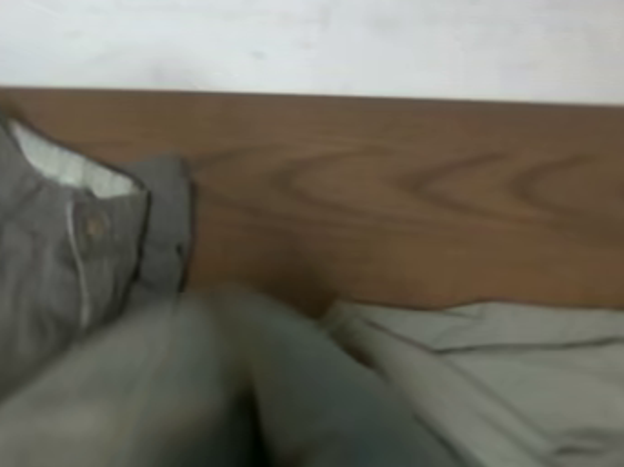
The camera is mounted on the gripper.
[request] Find the real distance, not the image one, between the point at (42, 189) and the point at (455, 446). Answer in m. Round it.
[reply] 0.34
[request] Order the point at (344, 180) and the point at (455, 446) by distance to the camera: which is closest?
[reply] point at (455, 446)
[request] Distance of the point at (344, 180) relative to the point at (282, 213)? Answer in m. Round it.
[reply] 0.06
[request] In this picture, how far from the camera is the point at (282, 213)? Answer in m. Round it.
[reply] 0.47
[request] Along the viewing direction, how far away is the point at (519, 49)? Answer in m. Round it.
[reply] 0.52
[request] Guess how far the point at (42, 189) is from the lens. Answer in m. Round it.
[reply] 0.43
[request] Can you tell how far the point at (193, 124) is from the camera? Answer in m. Round it.
[reply] 0.52
[request] Under 0.88 metres from the camera, the point at (544, 400)? Answer yes or no.
[reply] yes
